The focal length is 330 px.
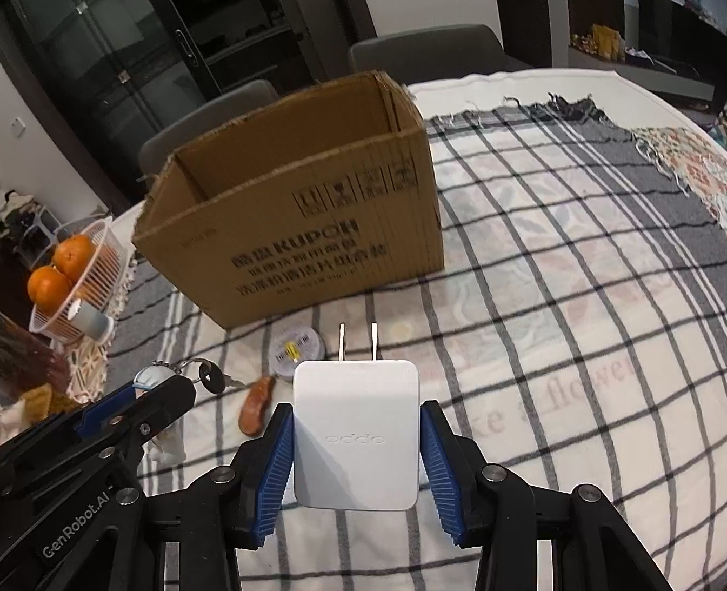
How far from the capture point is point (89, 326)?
1.206 ft

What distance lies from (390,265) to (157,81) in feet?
5.232

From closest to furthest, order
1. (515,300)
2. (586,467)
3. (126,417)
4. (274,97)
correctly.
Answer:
(126,417) < (586,467) < (515,300) < (274,97)

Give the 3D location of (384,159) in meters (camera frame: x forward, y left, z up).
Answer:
(0.198, -0.013, 0.086)

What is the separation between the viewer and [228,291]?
27.8 centimetres

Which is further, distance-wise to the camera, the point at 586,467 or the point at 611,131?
the point at 611,131

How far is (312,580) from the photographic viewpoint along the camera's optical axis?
0.175 metres

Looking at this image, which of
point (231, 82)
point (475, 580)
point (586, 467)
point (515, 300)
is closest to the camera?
point (475, 580)

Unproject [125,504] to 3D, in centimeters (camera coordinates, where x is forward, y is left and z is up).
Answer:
(5.5, 6.0, -5.1)

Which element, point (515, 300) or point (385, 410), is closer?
point (385, 410)

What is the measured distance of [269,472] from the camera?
0.079 metres

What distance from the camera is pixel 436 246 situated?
27.4cm

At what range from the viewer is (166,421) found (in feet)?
0.395

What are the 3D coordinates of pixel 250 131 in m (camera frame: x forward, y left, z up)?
(0.298, 0.113, 0.170)

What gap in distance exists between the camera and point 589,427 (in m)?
0.191

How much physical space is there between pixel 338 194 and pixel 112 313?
0.449 m

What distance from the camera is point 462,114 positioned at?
1.550 feet

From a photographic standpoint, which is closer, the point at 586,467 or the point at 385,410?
the point at 385,410

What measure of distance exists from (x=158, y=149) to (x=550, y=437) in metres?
0.854

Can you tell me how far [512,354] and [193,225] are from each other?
10.18 inches

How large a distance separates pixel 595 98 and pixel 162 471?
898 millimetres

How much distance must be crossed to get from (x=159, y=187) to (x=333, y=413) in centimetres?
28.0

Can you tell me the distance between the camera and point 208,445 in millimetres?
260
